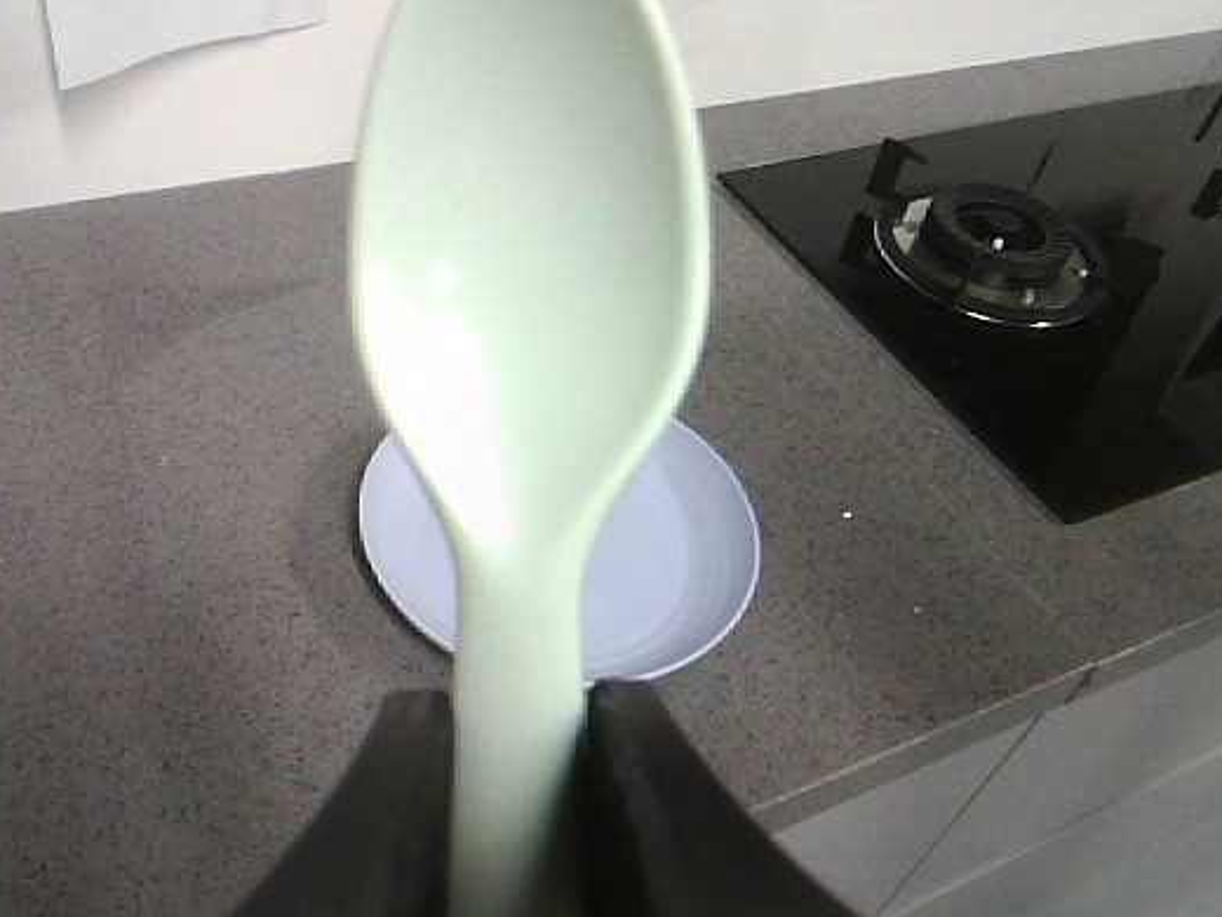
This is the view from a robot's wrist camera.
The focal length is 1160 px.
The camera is 50 centimeters above the work surface.
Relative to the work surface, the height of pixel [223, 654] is 0 centimeters.
